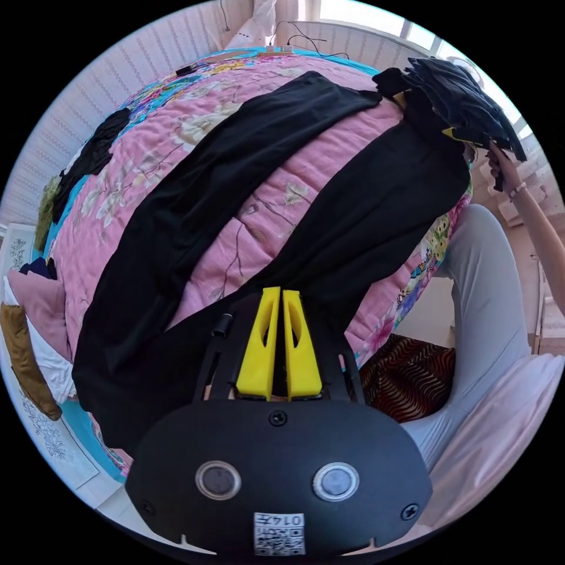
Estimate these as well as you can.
Is the camera closer to point x=170, y=289 than to point x=345, y=143? Answer yes or no.
=> yes
What's the depth of point x=241, y=172 in this frame (cm)? Reply in plain English.
=> 19.0 cm, roughly.
Can you measure point x=354, y=286 to point x=188, y=319 (cm)? Reply in plain English.
=> I get 21.0 cm.
Could you tell me how far apart point x=326, y=261 and point x=261, y=154 really are (cm)? Reply in plain English.
=> Just about 18.3 cm.
Using depth, how far is point x=345, y=143 from point x=170, y=289 (cm)? Reply in plain English.
=> Somewhere around 34.8 cm.
Please report the distance between the lens and point x=326, y=261. Give it in cm. Reply in plain English.
=> Depth: 18.7 cm.
